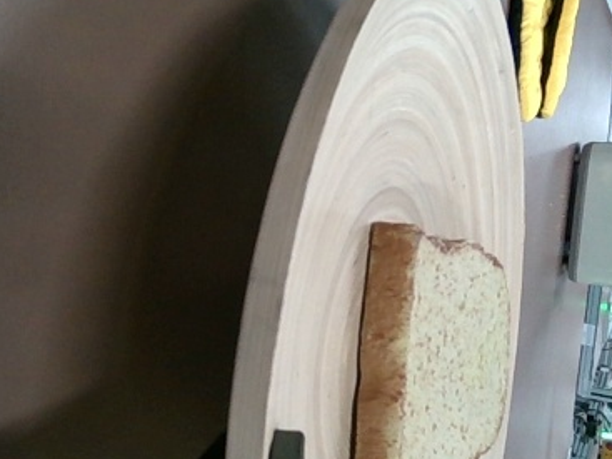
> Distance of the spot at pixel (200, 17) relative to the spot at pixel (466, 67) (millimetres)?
Roughly 118 millimetres.
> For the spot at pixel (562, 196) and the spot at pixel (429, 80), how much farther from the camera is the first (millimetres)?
Depth difference is 794 millimetres.
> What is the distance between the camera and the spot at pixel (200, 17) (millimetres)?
195 millimetres, roughly.
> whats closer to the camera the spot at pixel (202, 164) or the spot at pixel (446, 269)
Should be the spot at pixel (202, 164).
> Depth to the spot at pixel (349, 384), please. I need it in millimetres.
It's about 222 millimetres away.
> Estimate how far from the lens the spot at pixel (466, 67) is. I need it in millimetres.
Roughly 263 millimetres.
